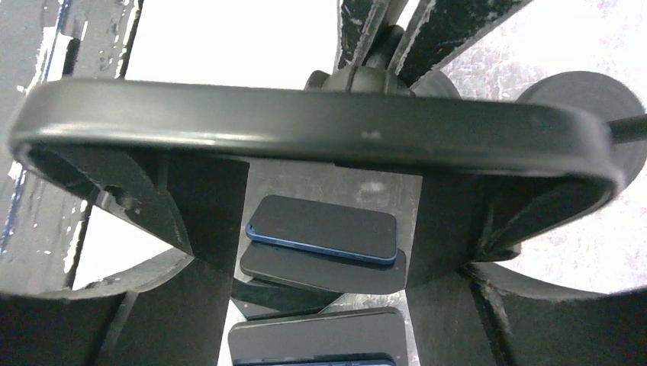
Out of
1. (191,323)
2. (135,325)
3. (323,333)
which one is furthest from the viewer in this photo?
(323,333)

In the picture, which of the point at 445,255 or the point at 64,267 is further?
the point at 64,267

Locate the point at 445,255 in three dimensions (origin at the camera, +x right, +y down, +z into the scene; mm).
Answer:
(31, 18, 82)

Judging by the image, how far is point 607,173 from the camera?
0.041 m

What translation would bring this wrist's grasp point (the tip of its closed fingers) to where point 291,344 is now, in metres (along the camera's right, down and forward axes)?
(-0.024, 0.118, 0.127)

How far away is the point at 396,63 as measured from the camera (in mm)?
84

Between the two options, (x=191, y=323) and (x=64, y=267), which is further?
(x=64, y=267)

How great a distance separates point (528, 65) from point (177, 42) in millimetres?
306

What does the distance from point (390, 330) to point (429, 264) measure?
210 mm

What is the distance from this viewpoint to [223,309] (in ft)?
0.406

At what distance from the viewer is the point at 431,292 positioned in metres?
0.103

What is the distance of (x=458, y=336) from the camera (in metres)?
0.083

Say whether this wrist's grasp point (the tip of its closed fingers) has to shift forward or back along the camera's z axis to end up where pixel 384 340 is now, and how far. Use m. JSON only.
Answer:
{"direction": "forward", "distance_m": 0.125}

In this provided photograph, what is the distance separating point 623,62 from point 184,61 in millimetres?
379

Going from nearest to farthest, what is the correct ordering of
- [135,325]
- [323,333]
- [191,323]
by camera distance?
[135,325], [191,323], [323,333]

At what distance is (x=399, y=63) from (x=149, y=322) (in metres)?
0.084

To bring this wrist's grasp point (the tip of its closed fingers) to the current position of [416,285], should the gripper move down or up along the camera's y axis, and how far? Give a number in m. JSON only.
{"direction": "down", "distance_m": 0.020}

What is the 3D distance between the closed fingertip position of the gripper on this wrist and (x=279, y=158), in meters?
0.109

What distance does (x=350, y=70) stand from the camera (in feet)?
0.290

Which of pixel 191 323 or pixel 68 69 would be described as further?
pixel 68 69

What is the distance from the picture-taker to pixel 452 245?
7.5cm

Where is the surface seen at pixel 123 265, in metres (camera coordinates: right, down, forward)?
(-0.175, 0.072, 0.290)

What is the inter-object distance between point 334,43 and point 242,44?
8.0 centimetres

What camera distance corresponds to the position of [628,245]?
28.2cm

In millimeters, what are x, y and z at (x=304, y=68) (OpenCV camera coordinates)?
(-15, -100, 285)

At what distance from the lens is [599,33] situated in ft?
0.922

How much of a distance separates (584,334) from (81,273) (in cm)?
35.5
